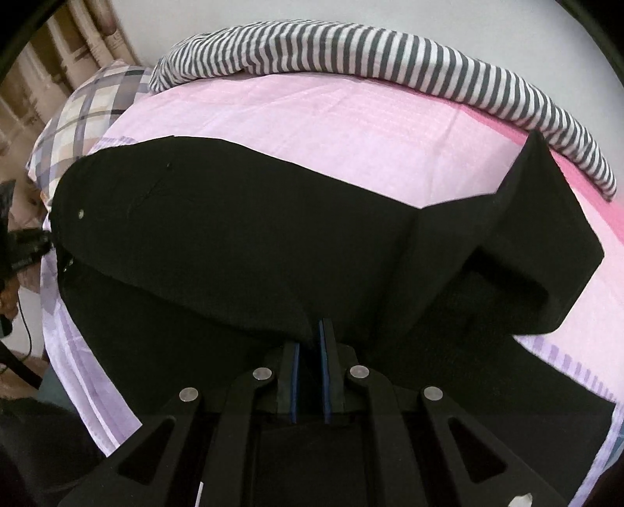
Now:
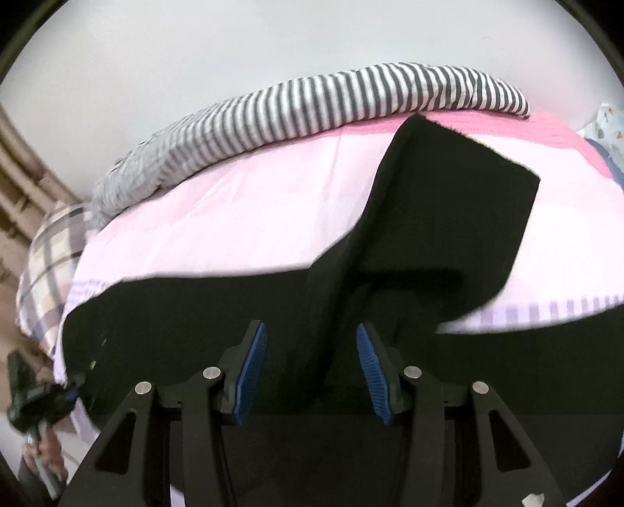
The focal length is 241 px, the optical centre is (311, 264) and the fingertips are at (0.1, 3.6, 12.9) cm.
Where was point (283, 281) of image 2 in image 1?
[386, 208]
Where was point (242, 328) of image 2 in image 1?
[324, 232]
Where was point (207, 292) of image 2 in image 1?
[288, 177]
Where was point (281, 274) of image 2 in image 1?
[386, 200]
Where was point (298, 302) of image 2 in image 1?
[395, 235]
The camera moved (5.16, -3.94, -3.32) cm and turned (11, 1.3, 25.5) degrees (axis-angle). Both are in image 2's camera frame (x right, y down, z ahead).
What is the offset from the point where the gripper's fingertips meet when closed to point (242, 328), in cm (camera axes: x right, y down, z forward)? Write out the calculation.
In image 1: (324, 232)
Lens distortion: small
Without the rotation = (324, 232) rotated by (-11, -1.3, -25.5) degrees = (314, 276)
Disparity in x = 314 - 242 = 72 px
Pixels from centre = 314 - 311 = 3 px
Depth = (focal length × move right - pixels from centre × move ahead) / disparity = (241 × 5.16 - 3 × (-3.32)) / 72 = (1243.56 - (-9.96)) / 72 = 1253.52 / 72 = 17.4 cm
Right of the camera ≈ -5.2 cm
Down from the camera ≈ 4.9 cm
From the fingertips = (right, down, depth) - fingertips = (-5.2, 4.9, 17.4) - (0.1, 3.6, 12.9) = (-5.3, 1.3, 4.5) cm
Is that point where the fingertips would close? no
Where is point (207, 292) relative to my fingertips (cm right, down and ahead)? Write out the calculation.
In image 1: (288, 177)
Lens distortion: too large to triangulate
Estimated depth ≈ 20.7 cm
Right of the camera ≈ -9.6 cm
Down from the camera ≈ 2.6 cm
From the fingertips = (right, down, depth) - fingertips = (-9.6, 2.6, 20.7) - (0.1, 3.6, 12.9) = (-9.7, -1.0, 7.8) cm
Is that point where the fingertips would close? no
